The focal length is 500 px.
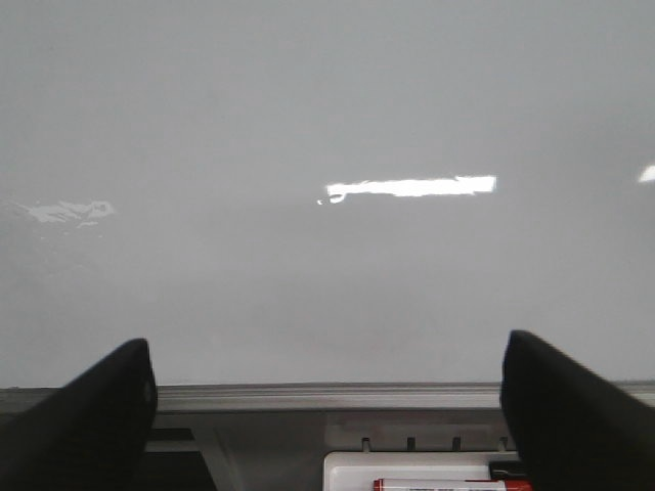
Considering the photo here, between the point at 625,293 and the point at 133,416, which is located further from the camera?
the point at 625,293

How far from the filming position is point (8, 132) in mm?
353

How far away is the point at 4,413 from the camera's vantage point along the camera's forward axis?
0.375 meters

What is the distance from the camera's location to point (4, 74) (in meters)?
0.348

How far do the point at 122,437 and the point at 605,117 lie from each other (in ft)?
1.071

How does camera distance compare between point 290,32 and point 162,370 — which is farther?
point 162,370

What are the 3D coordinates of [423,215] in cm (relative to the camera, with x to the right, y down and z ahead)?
(6.1, -1.3, 33.4)

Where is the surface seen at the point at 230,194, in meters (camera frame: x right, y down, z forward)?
(-0.069, -0.027, 0.343)

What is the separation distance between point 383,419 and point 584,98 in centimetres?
25.6

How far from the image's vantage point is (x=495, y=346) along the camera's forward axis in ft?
1.124

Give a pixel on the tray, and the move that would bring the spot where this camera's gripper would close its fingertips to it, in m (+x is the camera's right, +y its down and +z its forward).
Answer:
(431, 473), offset (0.089, 0.182, 0.336)

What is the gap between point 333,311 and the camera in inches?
13.69

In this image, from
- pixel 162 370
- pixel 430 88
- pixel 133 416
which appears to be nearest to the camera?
pixel 133 416

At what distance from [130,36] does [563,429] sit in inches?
13.57

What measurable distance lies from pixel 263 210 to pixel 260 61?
9.7cm

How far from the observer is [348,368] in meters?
0.352

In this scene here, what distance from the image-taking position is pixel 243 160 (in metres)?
0.339

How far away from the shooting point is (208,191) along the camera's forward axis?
1.129 feet
